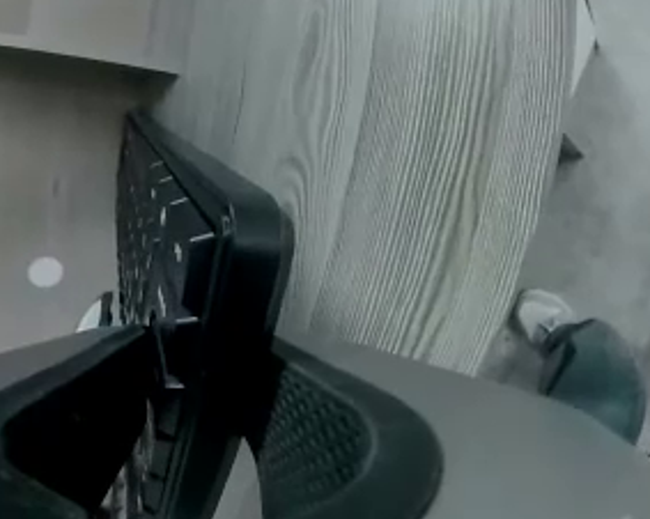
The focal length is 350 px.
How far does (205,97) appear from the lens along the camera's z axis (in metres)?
0.277

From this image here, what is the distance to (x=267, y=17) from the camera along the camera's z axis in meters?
0.211

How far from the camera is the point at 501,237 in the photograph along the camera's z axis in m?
0.149

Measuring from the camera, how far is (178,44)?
30.4 cm

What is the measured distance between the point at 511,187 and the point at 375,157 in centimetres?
6.7

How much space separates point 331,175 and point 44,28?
39.2 centimetres

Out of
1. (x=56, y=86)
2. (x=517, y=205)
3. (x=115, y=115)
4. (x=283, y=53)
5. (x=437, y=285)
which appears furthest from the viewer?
(x=115, y=115)

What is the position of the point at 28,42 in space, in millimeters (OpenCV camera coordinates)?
(-247, -178, 183)

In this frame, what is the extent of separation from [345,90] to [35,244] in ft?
1.493

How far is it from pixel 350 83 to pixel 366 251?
0.092 metres

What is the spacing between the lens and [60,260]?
1.344ft

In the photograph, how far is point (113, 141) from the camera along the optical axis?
391 mm

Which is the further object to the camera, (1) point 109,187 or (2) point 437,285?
(1) point 109,187

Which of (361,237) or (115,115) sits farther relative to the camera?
(115,115)

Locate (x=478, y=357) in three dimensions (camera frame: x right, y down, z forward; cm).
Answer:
(6.8, 4.4, 16.3)

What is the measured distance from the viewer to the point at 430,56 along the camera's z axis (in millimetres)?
150

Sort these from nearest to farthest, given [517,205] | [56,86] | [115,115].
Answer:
1. [517,205]
2. [56,86]
3. [115,115]

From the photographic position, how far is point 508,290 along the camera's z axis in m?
0.151

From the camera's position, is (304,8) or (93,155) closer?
(304,8)

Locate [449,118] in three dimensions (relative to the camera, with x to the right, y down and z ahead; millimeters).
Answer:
(58, -59, 152)

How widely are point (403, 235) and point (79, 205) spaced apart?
1.414 ft

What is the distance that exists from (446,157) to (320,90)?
0.087m

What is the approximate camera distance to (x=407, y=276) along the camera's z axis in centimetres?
18.1
